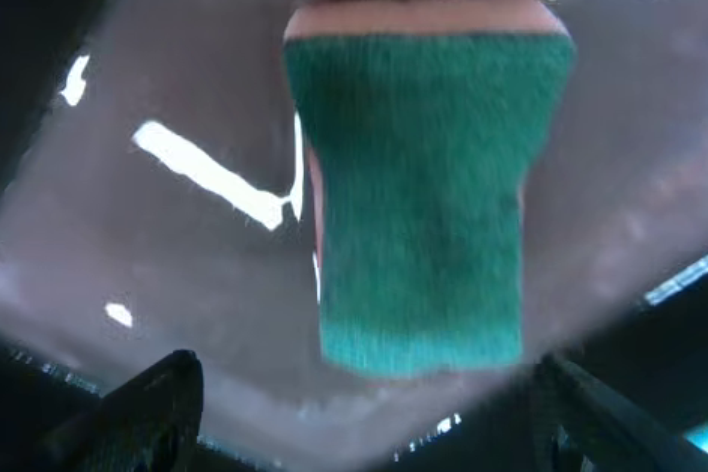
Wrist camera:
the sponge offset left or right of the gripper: Right by 1.4 centimetres
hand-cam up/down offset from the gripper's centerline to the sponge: Up by 2.8 centimetres
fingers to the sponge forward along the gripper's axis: 2.7 centimetres
